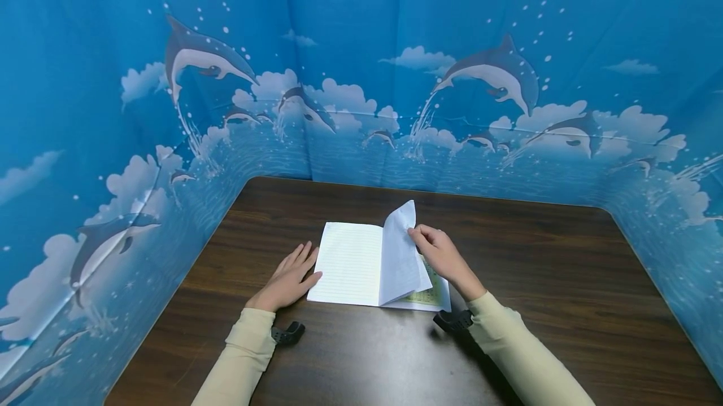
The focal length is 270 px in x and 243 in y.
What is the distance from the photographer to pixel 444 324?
0.44 m

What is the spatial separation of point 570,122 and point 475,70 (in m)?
0.23

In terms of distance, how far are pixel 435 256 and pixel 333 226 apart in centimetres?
28.6

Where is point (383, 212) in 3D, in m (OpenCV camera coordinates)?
(0.035, 0.029, 0.687)

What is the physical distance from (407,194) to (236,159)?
468 millimetres

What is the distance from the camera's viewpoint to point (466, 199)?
756 mm

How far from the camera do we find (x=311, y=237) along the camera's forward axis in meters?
0.64

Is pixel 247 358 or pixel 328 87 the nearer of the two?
pixel 247 358

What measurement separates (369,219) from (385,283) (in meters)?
0.19

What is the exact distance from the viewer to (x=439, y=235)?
46.8 cm

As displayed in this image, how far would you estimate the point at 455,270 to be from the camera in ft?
1.41

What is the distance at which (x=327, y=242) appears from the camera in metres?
0.62

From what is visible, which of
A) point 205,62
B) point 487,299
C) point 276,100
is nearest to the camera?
point 487,299

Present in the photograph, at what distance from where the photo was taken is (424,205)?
72.5 centimetres

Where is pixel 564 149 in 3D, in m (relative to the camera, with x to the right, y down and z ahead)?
(0.424, -0.128, 0.584)

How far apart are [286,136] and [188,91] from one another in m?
0.23

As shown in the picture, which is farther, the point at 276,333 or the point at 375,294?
the point at 375,294

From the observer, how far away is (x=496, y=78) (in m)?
0.49

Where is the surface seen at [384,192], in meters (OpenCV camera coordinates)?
(0.040, -0.032, 0.753)

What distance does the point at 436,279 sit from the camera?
0.56 m

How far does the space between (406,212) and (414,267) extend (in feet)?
0.46

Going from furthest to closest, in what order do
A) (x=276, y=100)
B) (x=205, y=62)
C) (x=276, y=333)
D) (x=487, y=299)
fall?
1. (x=276, y=100)
2. (x=205, y=62)
3. (x=276, y=333)
4. (x=487, y=299)

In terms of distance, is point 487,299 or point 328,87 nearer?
point 487,299
